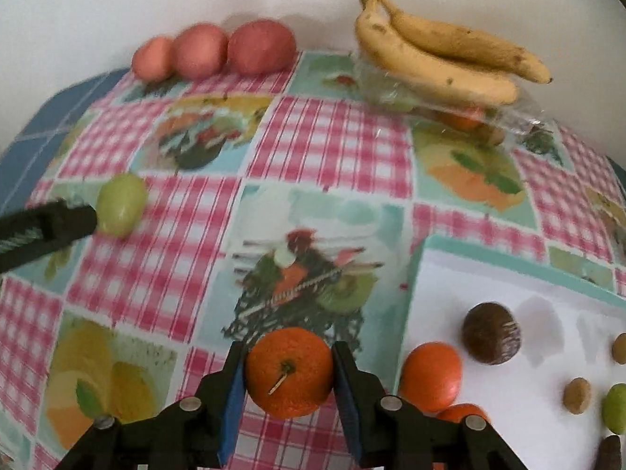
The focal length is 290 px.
Any idea how wide the orange mandarin is, in cm? Answer: 3.2 centimeters
Find which of the orange mandarin and the dark round fruit lies farther from the camera. Answer: The dark round fruit
How far off is the white tray at (523, 282) from the orange mandarin at (289, 377), in cm? Answer: 16.9 centimeters
